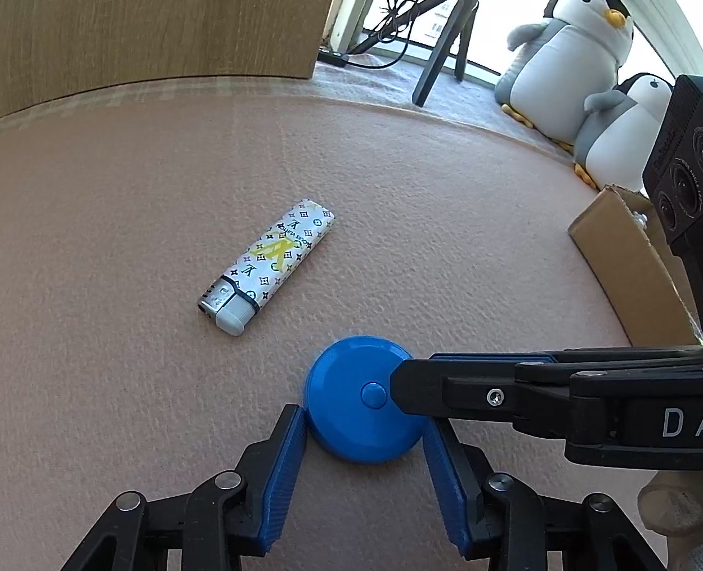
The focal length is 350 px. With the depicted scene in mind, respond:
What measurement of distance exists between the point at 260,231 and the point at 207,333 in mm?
61

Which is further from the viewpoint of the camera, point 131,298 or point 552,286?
point 552,286

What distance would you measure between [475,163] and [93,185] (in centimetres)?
29.5

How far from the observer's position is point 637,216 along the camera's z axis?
267mm

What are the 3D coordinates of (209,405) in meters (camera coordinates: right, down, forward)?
(-0.054, 0.044, 0.118)

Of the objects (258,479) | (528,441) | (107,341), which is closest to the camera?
(258,479)

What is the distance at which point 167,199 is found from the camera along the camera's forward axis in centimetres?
16.7

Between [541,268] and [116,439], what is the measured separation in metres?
0.27

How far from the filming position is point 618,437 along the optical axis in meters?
0.04

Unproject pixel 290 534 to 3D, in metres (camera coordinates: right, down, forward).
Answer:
(-0.023, 0.088, 0.099)

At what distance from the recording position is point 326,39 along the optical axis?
364 mm

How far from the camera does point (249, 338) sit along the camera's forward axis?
138mm

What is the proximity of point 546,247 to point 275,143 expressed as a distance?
218 mm

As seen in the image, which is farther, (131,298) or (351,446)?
(131,298)

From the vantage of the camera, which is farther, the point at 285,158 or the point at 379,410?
the point at 285,158

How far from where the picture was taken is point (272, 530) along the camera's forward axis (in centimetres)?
6.4

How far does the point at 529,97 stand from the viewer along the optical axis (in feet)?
1.31

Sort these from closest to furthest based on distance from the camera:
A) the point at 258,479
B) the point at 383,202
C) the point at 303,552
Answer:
the point at 258,479, the point at 303,552, the point at 383,202

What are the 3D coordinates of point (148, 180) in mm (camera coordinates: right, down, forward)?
(-118, -64, 172)

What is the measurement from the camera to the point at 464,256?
8.10 inches

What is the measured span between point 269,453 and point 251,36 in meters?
0.32

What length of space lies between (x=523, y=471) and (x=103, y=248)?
9.26 inches

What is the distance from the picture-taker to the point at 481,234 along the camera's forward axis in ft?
0.74
